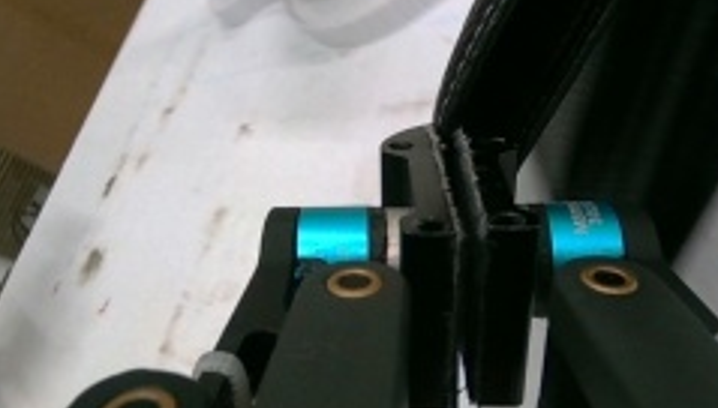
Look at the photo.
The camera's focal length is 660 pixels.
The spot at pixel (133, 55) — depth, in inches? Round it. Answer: 22 inches
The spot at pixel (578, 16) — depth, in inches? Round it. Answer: 4 inches
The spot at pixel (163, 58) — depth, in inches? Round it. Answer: 20 inches
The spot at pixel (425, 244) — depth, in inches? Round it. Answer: 3 inches
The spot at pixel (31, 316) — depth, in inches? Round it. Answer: 19 inches
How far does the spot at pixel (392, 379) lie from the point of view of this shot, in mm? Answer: 61 millimetres
